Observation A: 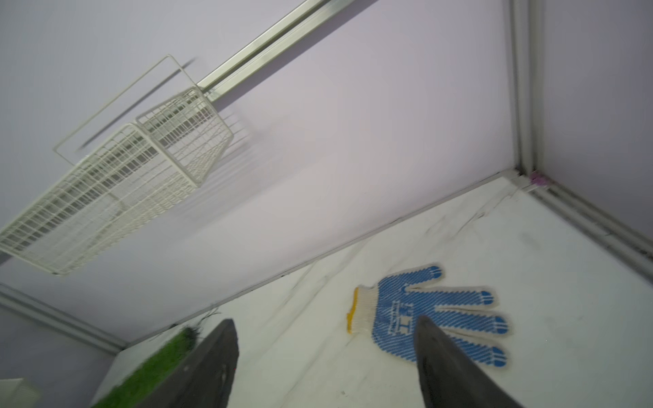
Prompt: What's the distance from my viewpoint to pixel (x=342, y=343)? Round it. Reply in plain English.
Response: 38 cm from the camera.

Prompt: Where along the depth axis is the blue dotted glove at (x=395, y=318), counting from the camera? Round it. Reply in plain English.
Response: I'd estimate 36 cm.

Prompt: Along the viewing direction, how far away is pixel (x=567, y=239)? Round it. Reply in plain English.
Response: I'd say 32 cm.

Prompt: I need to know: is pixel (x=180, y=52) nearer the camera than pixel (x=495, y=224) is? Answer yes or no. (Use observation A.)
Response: Yes.

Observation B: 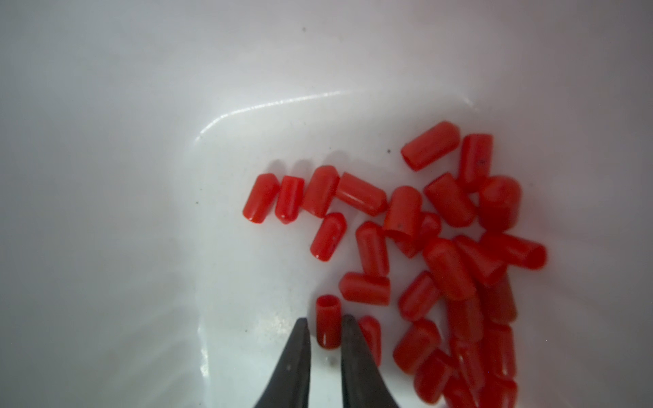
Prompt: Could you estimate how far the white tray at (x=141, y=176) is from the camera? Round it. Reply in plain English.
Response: It's 9 cm away.

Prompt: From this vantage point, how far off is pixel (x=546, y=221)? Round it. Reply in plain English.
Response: Somewhere near 7 cm.

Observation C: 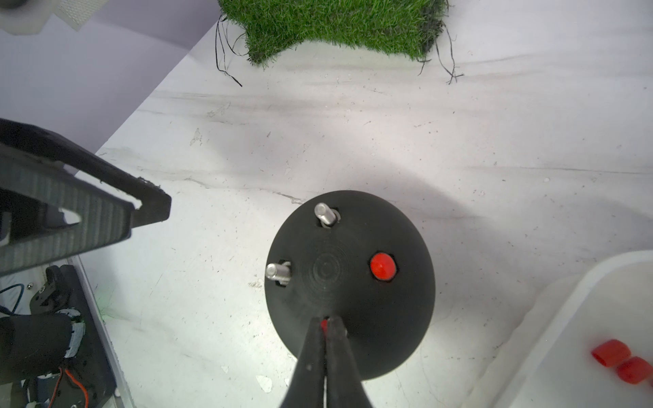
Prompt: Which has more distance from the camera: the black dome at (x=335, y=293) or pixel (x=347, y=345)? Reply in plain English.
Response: Farther: the black dome at (x=335, y=293)

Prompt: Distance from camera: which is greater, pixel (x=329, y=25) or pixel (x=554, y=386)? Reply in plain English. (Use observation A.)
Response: Pixel (x=329, y=25) is the farther one.

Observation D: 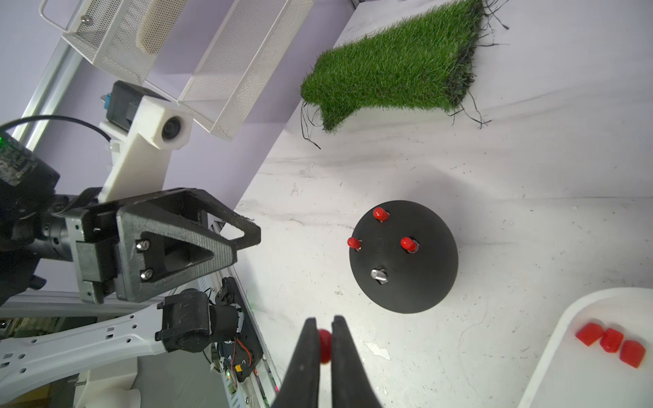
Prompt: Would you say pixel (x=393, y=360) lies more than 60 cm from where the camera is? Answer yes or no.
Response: No.

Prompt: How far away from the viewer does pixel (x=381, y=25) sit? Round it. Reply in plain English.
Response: 52 cm from the camera.

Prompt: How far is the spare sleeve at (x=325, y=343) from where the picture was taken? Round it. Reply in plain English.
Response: About 8 cm from the camera.

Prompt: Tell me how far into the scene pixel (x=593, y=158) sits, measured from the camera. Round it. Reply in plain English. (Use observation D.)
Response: I'd estimate 24 cm.

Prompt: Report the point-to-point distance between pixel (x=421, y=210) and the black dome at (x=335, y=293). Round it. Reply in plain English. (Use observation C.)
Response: The distance is about 15 cm.

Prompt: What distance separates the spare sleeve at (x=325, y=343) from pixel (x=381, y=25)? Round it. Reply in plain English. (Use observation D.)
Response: Straight line: 62 cm.

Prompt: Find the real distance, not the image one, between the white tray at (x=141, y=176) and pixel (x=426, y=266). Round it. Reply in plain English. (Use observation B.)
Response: Roughly 12 cm.

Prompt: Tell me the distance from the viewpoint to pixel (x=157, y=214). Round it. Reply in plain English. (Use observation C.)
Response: It's about 14 cm away.

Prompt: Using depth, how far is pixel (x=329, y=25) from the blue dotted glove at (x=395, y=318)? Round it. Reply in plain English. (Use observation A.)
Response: It comes to 42 cm.

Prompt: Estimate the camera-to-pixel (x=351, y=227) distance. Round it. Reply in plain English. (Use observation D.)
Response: The depth is 40 cm.

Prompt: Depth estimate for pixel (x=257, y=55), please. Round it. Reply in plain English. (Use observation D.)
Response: 42 cm.

